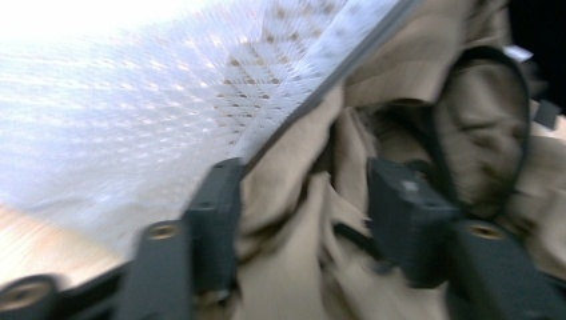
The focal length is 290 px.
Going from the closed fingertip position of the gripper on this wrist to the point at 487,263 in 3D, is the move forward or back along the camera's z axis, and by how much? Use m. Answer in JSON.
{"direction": "back", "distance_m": 0.059}

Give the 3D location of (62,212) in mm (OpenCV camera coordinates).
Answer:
(-128, 30, 166)

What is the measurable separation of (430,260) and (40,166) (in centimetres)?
21.4

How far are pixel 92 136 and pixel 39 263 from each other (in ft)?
0.27

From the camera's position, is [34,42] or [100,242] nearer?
[100,242]

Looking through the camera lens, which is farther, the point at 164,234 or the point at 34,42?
the point at 34,42

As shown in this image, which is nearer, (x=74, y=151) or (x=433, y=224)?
(x=433, y=224)

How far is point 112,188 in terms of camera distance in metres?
0.18

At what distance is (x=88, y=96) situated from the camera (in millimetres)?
209

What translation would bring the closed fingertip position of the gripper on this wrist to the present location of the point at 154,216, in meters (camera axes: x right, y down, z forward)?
(-0.089, 0.027, 0.064)

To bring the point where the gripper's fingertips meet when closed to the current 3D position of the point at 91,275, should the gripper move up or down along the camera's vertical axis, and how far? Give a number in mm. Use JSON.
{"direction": "down", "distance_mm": 54}

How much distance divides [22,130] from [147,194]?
9.1cm

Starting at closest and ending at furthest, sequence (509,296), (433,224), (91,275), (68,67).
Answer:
1. (509,296)
2. (433,224)
3. (91,275)
4. (68,67)

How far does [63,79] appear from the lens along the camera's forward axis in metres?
0.21

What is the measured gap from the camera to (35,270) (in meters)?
0.15

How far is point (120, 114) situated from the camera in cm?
20.8

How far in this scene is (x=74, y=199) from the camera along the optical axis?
17.2 centimetres

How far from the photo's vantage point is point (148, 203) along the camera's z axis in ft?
0.59

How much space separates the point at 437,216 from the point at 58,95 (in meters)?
0.24

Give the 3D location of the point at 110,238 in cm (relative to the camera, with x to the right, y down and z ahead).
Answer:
(-9.9, 4.5, 16.5)

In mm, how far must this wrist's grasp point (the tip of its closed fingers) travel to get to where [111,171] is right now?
140

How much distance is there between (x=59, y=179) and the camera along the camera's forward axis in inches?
6.90

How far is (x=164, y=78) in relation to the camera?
231 mm

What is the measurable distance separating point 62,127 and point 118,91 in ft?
0.15

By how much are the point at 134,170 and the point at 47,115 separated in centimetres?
7.1

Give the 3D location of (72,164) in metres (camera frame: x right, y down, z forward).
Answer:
(-0.133, 0.003, 0.182)

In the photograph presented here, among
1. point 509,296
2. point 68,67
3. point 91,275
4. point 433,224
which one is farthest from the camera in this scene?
point 68,67
